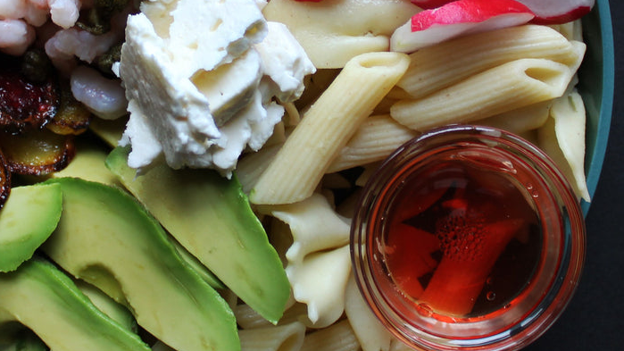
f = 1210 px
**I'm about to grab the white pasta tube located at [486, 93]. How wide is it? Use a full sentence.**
A grasp on the white pasta tube located at [486, 93] requires a jaw opening of about 0.011 meters.

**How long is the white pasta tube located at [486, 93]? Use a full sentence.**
Taking its longest dimension, the white pasta tube located at [486, 93] measures about 0.047 meters.

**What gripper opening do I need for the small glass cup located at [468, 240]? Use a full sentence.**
From the image, the width of the small glass cup located at [468, 240] is estimated at 0.060 meters.

